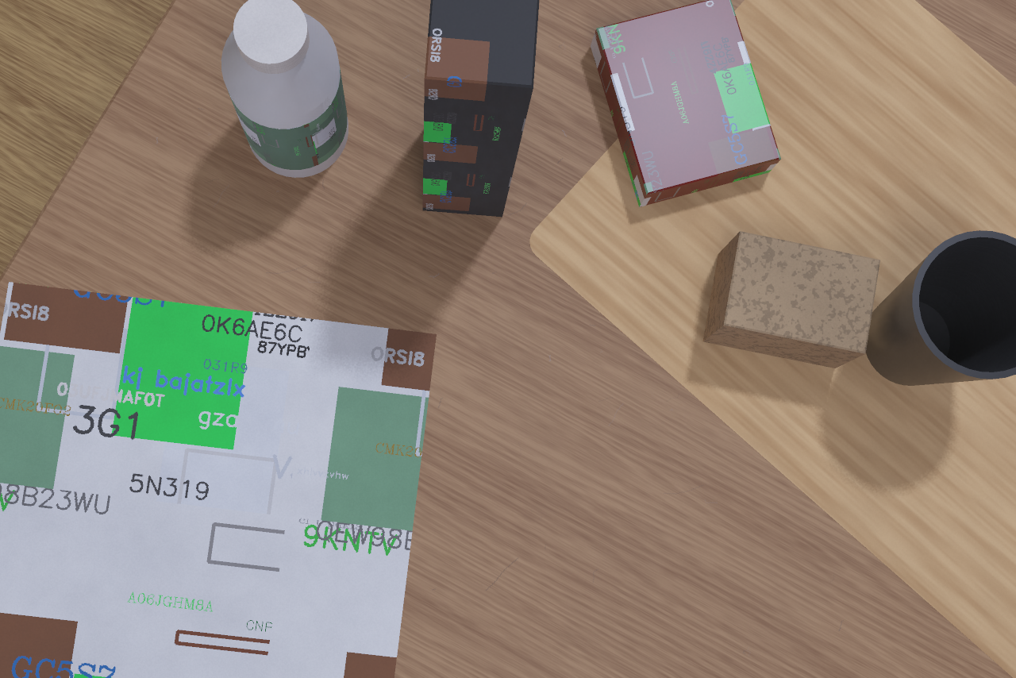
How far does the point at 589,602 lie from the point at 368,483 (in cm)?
12.1

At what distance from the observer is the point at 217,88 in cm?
76.2

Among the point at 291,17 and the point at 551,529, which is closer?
the point at 291,17

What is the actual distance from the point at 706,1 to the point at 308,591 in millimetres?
349

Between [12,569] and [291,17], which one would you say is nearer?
[291,17]

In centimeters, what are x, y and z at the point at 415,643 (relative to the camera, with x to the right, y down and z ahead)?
(-4.4, 14.6, 72.7)

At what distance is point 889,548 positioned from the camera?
0.747 m

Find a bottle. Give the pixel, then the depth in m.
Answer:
(286,87), 0.643 m

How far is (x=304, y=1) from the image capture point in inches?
30.36

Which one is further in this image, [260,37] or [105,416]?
[105,416]

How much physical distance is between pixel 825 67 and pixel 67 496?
43.5 centimetres

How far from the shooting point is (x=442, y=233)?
75.7 centimetres

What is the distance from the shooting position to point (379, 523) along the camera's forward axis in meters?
0.734

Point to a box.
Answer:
(791, 300)

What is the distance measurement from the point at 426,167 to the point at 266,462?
16.9cm

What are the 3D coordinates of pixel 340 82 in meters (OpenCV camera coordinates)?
(-0.075, -0.116, 0.685)

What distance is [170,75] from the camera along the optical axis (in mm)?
761

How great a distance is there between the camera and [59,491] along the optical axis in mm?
727

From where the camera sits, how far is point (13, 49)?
1426mm
